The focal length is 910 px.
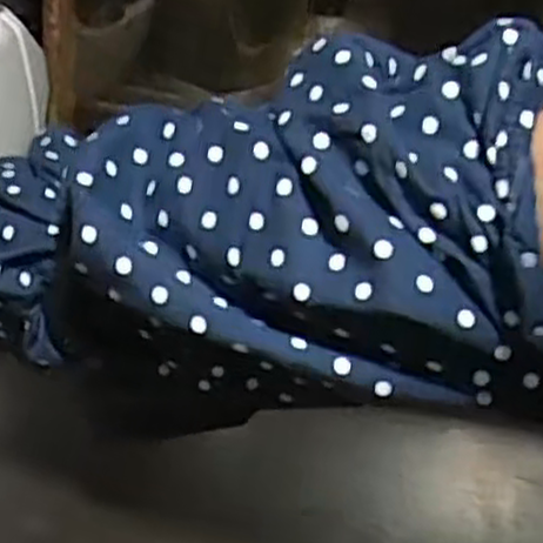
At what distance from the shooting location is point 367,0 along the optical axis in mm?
739

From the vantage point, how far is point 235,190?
271mm

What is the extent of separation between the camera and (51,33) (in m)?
0.74

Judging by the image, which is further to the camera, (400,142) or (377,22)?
(377,22)

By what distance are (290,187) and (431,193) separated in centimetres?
4.2

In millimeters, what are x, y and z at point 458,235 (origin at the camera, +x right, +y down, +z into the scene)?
(51, -10, 246)

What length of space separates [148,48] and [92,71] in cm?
5.1

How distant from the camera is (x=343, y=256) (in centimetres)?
25.4

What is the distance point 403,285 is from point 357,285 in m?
0.01

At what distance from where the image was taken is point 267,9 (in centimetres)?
80.7

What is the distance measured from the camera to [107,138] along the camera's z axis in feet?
0.98

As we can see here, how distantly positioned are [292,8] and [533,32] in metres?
0.56

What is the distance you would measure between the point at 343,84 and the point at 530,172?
62 mm

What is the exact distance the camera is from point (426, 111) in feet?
0.85

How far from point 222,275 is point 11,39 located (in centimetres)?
45.9

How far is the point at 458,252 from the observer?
0.810 feet

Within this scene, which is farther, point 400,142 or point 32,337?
point 32,337

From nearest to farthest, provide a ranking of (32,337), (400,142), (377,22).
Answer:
(400,142) < (32,337) < (377,22)

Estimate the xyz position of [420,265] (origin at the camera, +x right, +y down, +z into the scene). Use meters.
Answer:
(0.040, -0.002, 0.246)

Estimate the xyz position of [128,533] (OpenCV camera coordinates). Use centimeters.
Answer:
(-6.9, 12.6, 43.2)

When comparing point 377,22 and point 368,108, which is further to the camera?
point 377,22

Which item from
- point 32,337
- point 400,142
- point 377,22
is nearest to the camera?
point 400,142

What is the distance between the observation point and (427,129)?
25.7cm
